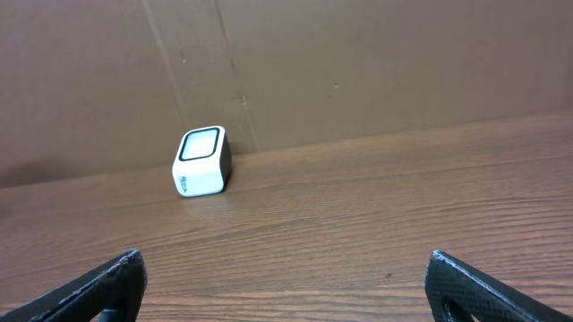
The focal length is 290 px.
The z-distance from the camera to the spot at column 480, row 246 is 0.305 metres.
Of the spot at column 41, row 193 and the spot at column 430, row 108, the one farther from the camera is the spot at column 41, row 193.
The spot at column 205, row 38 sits 0.566 metres from the camera.
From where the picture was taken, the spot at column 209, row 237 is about 0.415 metres away.
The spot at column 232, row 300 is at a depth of 0.309 metres.
